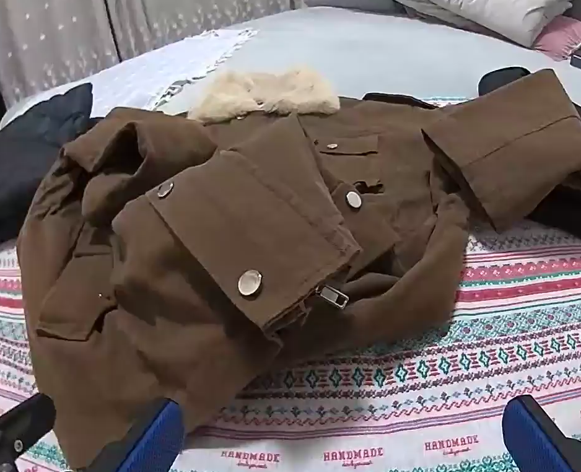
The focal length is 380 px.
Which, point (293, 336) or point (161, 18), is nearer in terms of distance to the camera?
point (293, 336)

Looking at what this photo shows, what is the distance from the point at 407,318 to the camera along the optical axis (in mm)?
269

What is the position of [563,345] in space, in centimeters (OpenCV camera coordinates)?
(22.7, 8.7, 24.9)

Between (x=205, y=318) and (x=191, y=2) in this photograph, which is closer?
(x=205, y=318)

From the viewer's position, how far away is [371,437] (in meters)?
0.223

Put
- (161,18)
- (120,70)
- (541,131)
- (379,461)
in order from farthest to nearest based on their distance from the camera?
(161,18) > (120,70) > (541,131) > (379,461)

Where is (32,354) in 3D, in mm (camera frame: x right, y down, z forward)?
(-221, 87, 254)

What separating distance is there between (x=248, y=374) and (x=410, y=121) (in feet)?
1.313

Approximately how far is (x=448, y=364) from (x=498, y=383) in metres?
0.043

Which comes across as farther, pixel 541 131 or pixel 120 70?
pixel 120 70

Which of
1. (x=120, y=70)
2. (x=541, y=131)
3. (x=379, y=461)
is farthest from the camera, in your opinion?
(x=120, y=70)

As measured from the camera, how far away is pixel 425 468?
7.88 inches

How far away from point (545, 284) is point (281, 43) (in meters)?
0.972

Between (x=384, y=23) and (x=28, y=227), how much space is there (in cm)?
121.0

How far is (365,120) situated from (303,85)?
0.475ft

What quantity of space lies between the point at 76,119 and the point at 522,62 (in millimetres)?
1002

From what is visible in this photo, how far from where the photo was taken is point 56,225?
0.364 meters

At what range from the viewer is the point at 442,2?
3.492ft

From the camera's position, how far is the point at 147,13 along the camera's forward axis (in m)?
1.887

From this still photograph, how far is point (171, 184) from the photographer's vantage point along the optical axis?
0.258 meters

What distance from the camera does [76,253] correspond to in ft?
1.178

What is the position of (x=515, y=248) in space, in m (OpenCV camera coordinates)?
(0.224, 0.007, 0.334)

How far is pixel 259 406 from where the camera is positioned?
0.253 m
